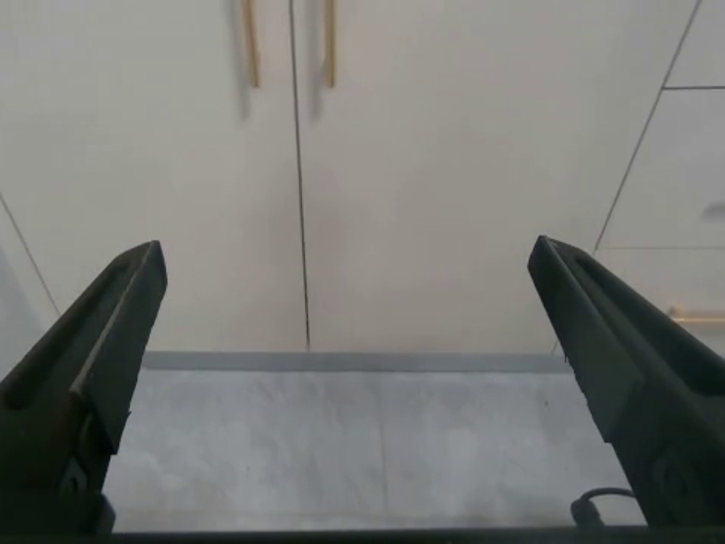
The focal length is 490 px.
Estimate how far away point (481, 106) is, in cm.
54.9
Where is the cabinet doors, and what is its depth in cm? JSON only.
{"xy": [437, 151], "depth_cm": 58.6}
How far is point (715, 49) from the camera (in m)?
0.504
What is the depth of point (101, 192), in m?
0.637
